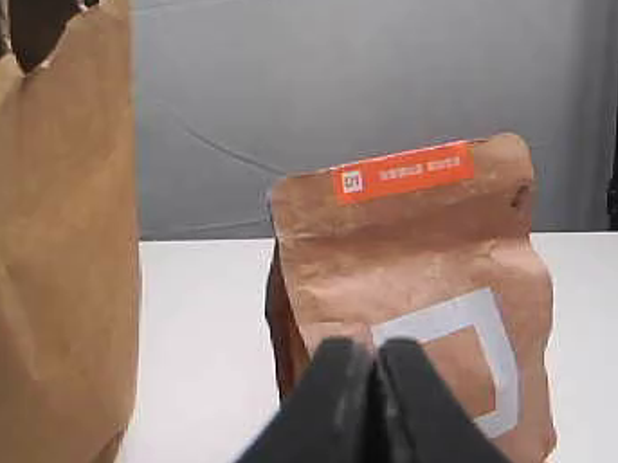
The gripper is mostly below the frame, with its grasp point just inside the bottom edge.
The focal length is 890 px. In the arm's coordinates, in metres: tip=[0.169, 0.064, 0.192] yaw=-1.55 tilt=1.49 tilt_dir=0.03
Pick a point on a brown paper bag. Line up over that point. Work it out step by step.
Brown paper bag: pixel (400, 245)
Going straight down, the gripper lands: below the image
Offset right in the image ≈ 0.014 m
Offset up in the image ≈ 0.240 m
Image right, in the arm's axes = (cos(yaw), sin(yaw)) = (cos(-1.55), sin(-1.55)) = (0.021, -1.000)
Image up, in the arm's axes = (-sin(yaw), cos(yaw)) = (1.000, 0.021)
Move = offset right · image right + offset up · image up = 0.014 · (0.021, -1.000) + 0.240 · (1.000, 0.021) = (0.240, -0.009) m
Target = tip + move = (0.169, 0.064) + (0.240, -0.009) = (0.409, 0.055) m
Length of the move = √(0.240² + (-0.009)²) = 0.240 m
Already lined up (within 0.02 m)? 0.240 ≥ 0.02, so no
